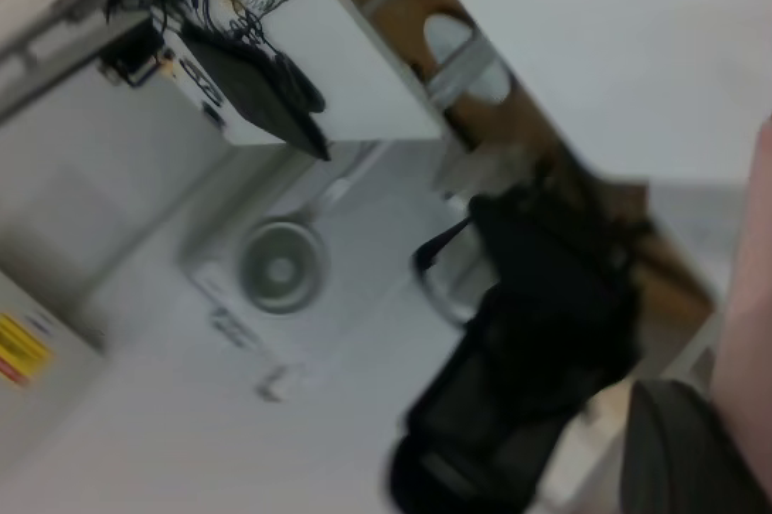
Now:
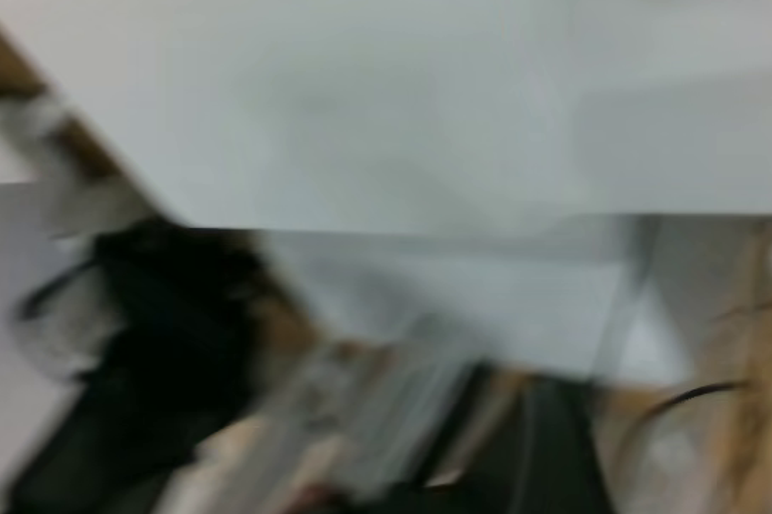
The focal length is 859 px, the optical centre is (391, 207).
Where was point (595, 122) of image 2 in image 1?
out of view
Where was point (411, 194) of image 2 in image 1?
out of view
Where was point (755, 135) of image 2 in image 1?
out of view
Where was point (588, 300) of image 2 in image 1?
out of view
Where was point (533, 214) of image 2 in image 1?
out of view
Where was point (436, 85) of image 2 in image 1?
out of view
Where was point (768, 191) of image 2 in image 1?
out of view
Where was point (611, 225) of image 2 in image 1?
out of view
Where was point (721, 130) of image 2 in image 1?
out of view
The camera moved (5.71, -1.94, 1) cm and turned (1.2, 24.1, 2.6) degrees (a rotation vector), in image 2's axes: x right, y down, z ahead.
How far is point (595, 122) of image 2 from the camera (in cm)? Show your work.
Same point in image 1: out of view, so can't triangulate
Depth by eye ~ 43.9 cm
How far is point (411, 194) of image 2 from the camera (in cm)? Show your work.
Same point in image 1: out of view, so can't triangulate
Depth by eye ~ 57.3 cm
